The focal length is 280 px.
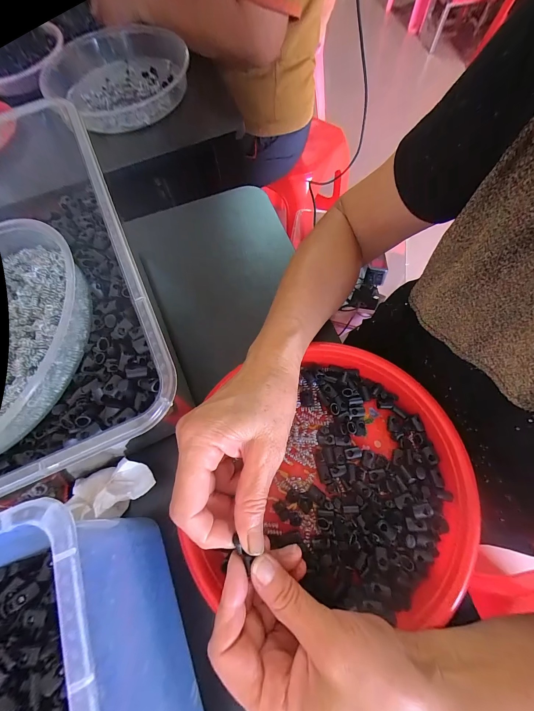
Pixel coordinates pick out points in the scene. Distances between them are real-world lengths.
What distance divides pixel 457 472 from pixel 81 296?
0.351 metres

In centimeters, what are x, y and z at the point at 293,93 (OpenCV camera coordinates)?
(5.8, -57.2, 60.7)

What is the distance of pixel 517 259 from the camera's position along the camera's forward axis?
18.8 cm

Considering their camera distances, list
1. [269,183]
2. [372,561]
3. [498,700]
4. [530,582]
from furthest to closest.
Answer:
[269,183], [530,582], [372,561], [498,700]

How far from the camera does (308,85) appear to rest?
62.1 centimetres

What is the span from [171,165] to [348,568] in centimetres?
57.7

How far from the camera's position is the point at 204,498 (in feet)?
0.532

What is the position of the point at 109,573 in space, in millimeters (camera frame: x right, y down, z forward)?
(-89, 123, 156)

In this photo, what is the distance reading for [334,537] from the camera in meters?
0.231

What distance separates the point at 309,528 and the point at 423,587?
0.092m

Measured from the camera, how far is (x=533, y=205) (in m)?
0.167

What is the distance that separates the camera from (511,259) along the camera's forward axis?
7.51 inches

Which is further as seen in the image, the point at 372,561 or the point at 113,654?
the point at 372,561

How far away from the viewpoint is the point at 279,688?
0.466 feet

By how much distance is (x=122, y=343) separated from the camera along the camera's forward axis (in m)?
0.208

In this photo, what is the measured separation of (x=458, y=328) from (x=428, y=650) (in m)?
0.225

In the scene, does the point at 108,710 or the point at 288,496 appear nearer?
the point at 108,710

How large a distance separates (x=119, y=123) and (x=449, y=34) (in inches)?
102.65

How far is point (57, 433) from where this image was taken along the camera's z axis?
20.6cm

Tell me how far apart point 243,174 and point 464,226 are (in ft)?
2.062

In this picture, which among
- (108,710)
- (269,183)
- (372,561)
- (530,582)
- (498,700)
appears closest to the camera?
(108,710)

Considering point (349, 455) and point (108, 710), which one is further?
point (349, 455)

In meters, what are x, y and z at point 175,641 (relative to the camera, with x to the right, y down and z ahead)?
(-0.065, 0.202, 0.196)
